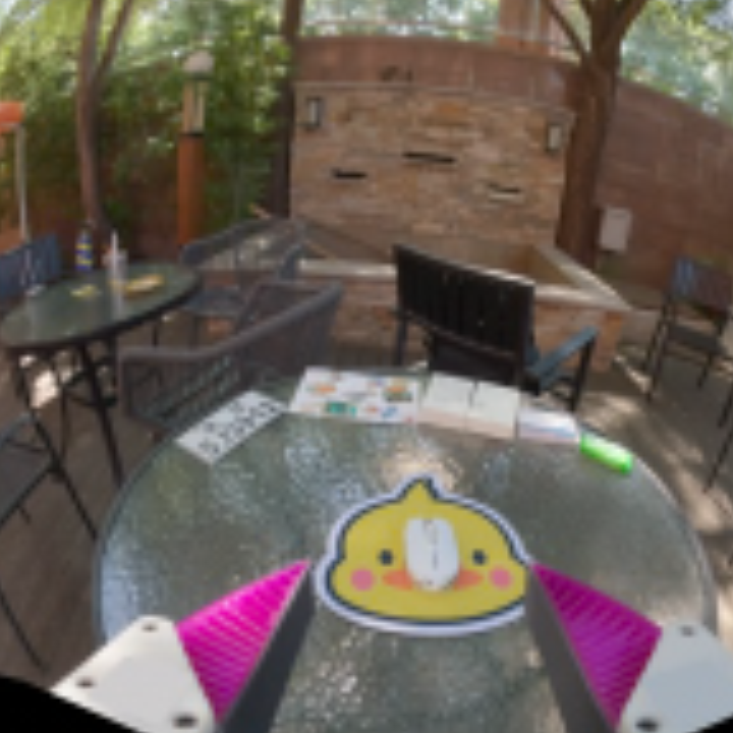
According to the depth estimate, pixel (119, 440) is 177 centimeters from the camera.
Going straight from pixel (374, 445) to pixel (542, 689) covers 41 centimeters.
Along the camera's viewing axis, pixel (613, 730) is 5 centimeters out.
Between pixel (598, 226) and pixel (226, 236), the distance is 361 centimeters.
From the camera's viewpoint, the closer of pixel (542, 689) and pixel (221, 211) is pixel (542, 689).
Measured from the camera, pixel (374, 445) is 64 centimeters away.
